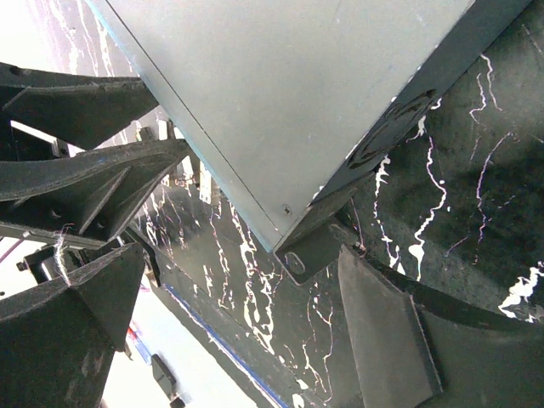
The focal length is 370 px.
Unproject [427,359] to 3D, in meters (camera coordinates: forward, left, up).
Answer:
(0.074, -0.031, -0.031)

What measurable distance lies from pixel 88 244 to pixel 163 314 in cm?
43.8

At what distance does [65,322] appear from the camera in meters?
0.085

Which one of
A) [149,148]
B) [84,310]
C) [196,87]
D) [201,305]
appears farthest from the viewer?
[201,305]

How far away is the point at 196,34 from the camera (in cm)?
15.2

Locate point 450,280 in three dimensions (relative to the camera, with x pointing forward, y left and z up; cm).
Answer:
(15.9, -7.6, -3.3)

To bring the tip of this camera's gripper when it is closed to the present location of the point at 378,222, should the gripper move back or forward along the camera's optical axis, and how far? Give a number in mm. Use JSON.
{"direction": "forward", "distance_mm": 27}

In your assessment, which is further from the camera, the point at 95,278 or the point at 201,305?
the point at 201,305

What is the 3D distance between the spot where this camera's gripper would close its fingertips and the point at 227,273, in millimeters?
192

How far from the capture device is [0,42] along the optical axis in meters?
0.613

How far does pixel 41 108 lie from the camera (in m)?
0.202

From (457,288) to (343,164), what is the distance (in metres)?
0.081

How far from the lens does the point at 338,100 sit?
0.111m

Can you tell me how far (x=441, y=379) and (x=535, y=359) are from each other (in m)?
0.023

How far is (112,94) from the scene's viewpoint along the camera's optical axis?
213 mm

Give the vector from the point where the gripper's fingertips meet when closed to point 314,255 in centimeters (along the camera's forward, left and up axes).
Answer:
(3.2, -3.4, -0.6)

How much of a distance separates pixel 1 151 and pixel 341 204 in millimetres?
180

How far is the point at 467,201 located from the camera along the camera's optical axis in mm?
140

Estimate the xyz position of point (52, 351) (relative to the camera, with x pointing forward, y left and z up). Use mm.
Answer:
(79, 49, -33)

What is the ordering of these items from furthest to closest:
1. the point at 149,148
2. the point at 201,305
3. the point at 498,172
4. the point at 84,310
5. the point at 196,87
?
the point at 201,305 > the point at 149,148 > the point at 196,87 > the point at 498,172 > the point at 84,310

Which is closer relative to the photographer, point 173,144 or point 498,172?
point 498,172

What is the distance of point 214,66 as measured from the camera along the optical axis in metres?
0.151

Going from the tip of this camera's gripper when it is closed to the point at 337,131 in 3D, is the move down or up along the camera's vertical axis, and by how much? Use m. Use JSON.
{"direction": "up", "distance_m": 0.042}

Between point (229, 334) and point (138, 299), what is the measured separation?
40.0cm

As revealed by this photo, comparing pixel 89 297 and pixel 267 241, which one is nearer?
pixel 89 297

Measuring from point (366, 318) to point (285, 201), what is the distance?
57 mm

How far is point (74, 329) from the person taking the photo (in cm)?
9.0
